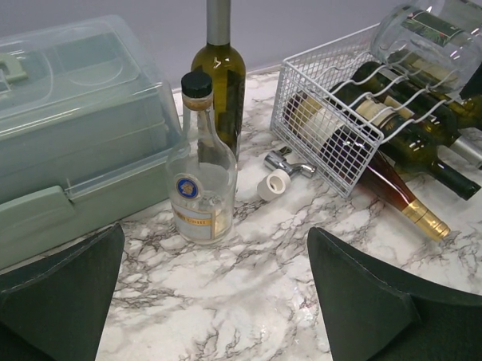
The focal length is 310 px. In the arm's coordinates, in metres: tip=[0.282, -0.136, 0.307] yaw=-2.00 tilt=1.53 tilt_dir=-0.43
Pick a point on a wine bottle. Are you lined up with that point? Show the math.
Wine bottle: at (216, 59)
Spot straight below the gripper: (217, 356)
Gap right in the picture ≈ -0.006 m
Gap up in the picture ≈ 0.290 m
Picture right, in the arm's axes = (cos(yaw), sin(yaw)) = (cos(-2.00), sin(-2.00)) = (-0.416, -0.909)
Picture up, in the arm's axes = (-sin(yaw), cos(yaw)) = (0.909, -0.416)
Move = gap right × picture right + gap up × picture up = -0.006 × (-0.416, -0.909) + 0.290 × (0.909, -0.416) = (0.266, -0.115) m
Target = tip + move = (0.282, -0.136) + (0.266, -0.115) = (0.548, -0.251) m
Length of the move = √(0.266² + (-0.115)²) = 0.290 m
Lined up (within 0.02 m)? 0.290 ≥ 0.02, so no
